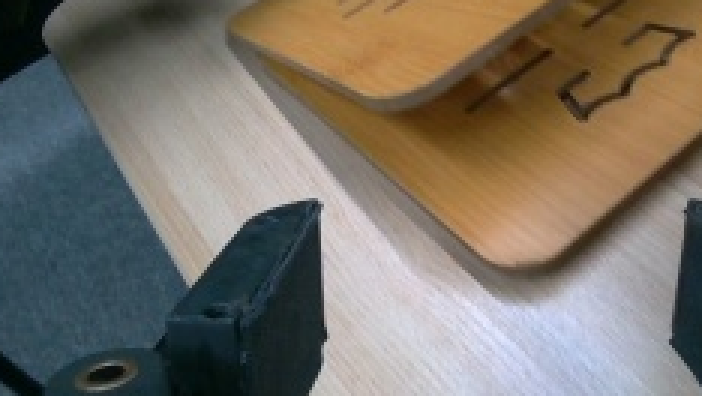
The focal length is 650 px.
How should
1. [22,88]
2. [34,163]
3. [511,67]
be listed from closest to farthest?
[511,67] → [34,163] → [22,88]

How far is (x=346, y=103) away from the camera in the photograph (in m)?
0.20

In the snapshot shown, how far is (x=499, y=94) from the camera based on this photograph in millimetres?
183

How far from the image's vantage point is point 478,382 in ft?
0.46

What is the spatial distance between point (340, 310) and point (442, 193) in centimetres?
3.9

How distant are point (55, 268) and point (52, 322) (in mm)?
107

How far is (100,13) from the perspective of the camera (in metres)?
0.30

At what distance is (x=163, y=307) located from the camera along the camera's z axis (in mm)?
999

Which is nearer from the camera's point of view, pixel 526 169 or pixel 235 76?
pixel 526 169

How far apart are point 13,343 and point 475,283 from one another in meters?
1.05

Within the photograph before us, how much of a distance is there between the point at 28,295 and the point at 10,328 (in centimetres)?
5.8

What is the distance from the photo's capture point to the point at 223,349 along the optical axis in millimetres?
70

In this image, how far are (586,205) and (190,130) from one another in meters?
0.14

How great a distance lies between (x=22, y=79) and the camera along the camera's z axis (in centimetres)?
153.1

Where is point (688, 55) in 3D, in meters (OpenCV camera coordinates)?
(0.095, -0.040, 0.171)

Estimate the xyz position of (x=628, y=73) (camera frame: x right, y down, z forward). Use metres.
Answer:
(0.078, -0.035, 0.174)

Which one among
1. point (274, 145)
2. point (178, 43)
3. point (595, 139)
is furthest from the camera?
point (178, 43)

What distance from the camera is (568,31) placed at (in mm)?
191

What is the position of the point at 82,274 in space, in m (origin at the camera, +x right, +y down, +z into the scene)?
(-0.414, 0.121, 1.092)

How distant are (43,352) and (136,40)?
86.9 cm

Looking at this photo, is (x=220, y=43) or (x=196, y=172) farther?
(x=220, y=43)

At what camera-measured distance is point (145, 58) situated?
0.874 ft

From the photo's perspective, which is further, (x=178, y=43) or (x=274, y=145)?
(x=178, y=43)
